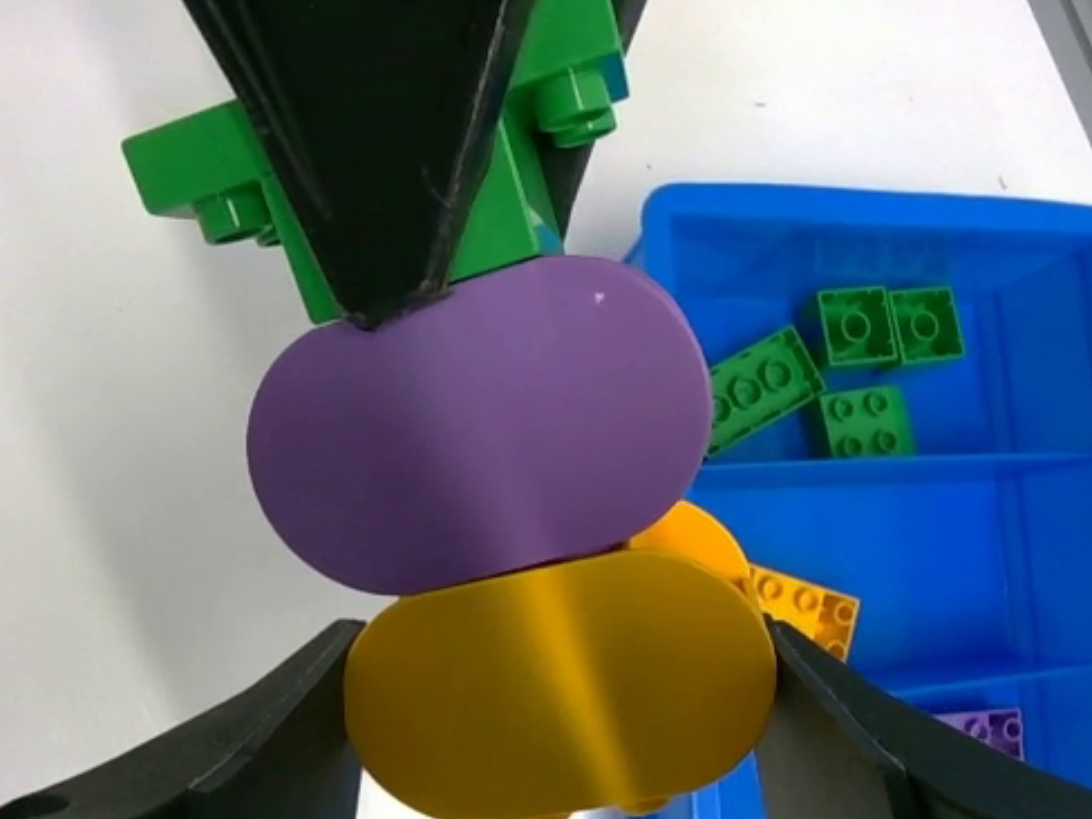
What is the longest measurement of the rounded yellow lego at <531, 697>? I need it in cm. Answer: I'd guess 6.1 centimeters.
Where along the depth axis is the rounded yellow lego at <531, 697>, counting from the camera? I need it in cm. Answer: About 12.2 centimeters from the camera.
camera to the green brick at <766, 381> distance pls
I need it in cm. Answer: Depth: 36.1 centimeters.
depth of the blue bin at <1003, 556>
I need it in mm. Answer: The depth is 392 millimeters.
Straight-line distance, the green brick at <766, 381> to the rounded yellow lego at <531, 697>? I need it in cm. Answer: That's roughly 26.5 centimeters.
